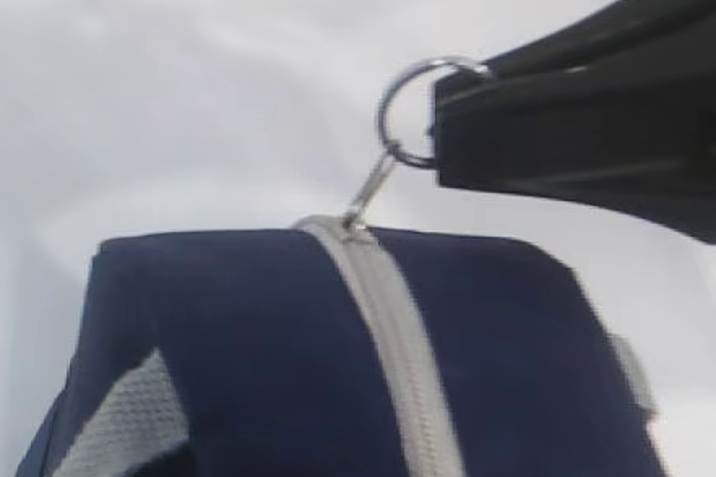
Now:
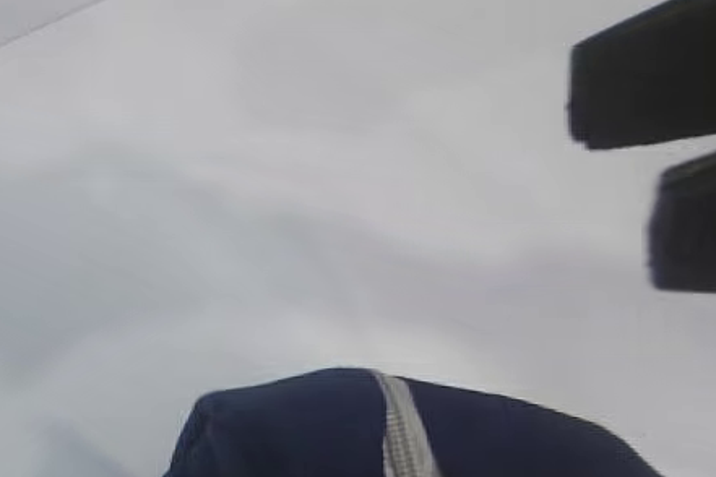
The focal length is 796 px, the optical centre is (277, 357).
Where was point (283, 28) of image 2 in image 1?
out of view
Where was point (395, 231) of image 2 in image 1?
[365, 93]
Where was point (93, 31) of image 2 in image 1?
out of view
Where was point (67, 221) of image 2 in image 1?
[30, 33]
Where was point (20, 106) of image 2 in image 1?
out of view
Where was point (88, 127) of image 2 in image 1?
out of view
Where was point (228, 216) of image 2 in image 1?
[198, 53]
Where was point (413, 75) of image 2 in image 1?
out of view
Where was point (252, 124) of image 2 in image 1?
out of view
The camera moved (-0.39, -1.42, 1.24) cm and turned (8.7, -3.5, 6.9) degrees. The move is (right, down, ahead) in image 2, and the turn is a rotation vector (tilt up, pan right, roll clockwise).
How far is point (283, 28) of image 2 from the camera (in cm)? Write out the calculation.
Match in image 1: out of view, so can't triangulate
Estimated depth ≈ 57.1 cm
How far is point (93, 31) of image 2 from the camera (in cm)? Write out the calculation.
Match in image 1: out of view, so can't triangulate
Estimated depth ≈ 53.1 cm
